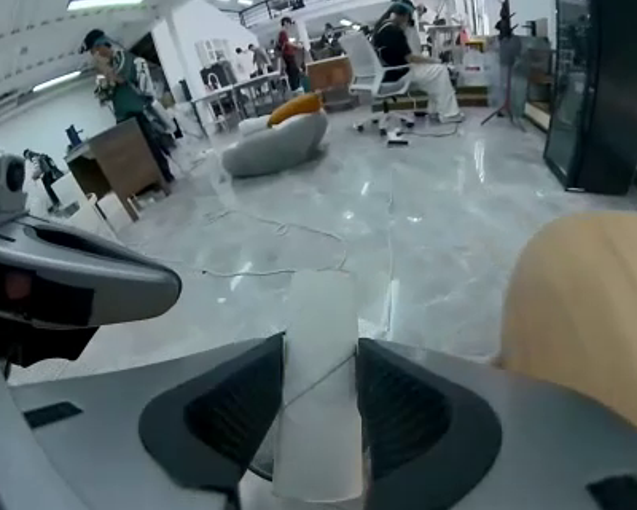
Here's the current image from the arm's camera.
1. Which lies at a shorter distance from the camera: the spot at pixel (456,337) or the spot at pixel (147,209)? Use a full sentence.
Between the spot at pixel (456,337) and the spot at pixel (147,209), the one closer to the camera is the spot at pixel (456,337).
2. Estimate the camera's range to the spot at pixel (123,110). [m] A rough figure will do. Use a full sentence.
The camera is separated from the spot at pixel (123,110) by 1.5 m.
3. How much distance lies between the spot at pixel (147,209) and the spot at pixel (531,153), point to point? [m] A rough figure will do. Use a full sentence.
The spot at pixel (531,153) lies at a distance from the spot at pixel (147,209) of about 2.9 m.
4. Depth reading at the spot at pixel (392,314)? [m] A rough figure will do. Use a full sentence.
Along the camera's viewing axis, the spot at pixel (392,314) is 0.7 m out.
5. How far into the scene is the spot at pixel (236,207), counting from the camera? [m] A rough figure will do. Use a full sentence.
The camera's distance to the spot at pixel (236,207) comes out to 1.4 m.
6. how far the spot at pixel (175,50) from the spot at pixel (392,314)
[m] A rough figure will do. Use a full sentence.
The spot at pixel (175,50) and the spot at pixel (392,314) sit about 5.5 m from each other.
